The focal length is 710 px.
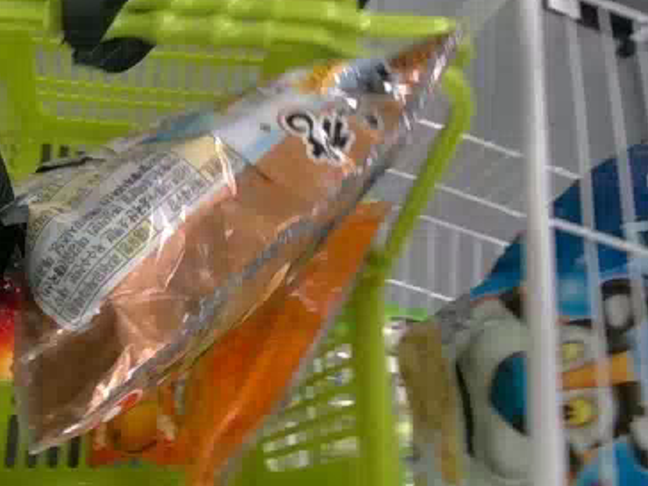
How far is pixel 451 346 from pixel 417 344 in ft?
0.135

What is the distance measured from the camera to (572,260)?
1.567ft

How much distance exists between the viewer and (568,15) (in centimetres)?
204.4

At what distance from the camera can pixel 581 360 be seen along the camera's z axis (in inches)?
17.88

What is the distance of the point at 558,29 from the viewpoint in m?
2.054

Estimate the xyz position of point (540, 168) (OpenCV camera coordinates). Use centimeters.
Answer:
(9.9, -3.5, 33.6)

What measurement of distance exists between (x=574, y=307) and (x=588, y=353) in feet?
0.104

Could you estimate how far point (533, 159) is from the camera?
34.0 centimetres

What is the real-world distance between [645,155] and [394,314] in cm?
44.5

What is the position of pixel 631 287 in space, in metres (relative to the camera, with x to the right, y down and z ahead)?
(0.183, 0.026, 0.444)

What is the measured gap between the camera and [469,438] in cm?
49.5

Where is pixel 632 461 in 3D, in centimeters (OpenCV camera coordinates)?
(16.9, 12.1, 41.1)

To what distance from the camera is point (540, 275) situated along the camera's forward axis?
0.311m

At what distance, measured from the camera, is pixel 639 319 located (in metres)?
0.435

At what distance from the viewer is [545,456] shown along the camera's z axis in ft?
0.897
